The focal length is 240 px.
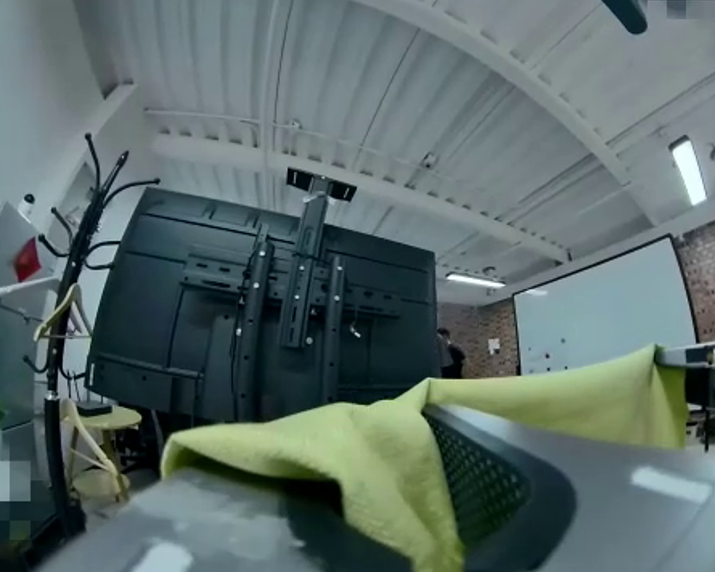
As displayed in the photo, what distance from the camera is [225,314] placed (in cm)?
69.8

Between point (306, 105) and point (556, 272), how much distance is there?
4.14 meters

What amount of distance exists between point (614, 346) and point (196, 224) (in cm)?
198.7

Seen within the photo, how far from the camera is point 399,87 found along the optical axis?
1391 mm

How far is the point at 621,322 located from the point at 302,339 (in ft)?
5.05

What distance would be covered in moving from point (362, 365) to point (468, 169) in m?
2.08

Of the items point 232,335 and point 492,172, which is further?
point 492,172

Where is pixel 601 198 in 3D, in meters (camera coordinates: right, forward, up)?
(2.687, 1.793, 1.010)

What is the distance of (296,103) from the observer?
1.63 meters

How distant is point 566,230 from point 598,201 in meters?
0.86

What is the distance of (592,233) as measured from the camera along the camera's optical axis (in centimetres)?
243.1

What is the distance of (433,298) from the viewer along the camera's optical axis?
3.151 ft

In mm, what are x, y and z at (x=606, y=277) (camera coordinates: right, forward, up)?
(1393, 939, 45)

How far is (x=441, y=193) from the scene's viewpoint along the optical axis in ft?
7.85

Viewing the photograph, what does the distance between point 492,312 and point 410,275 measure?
4178 millimetres

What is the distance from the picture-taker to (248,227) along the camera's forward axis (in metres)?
0.83

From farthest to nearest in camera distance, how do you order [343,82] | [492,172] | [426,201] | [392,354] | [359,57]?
[426,201], [492,172], [343,82], [359,57], [392,354]

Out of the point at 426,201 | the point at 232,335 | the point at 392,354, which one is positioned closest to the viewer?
the point at 232,335

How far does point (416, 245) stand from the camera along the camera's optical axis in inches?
139.20

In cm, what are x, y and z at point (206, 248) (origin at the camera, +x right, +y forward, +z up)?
(-45.3, 69.3, 10.9)

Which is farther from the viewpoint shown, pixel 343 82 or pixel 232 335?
pixel 343 82

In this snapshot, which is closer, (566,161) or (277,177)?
(566,161)

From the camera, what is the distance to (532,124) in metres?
1.37
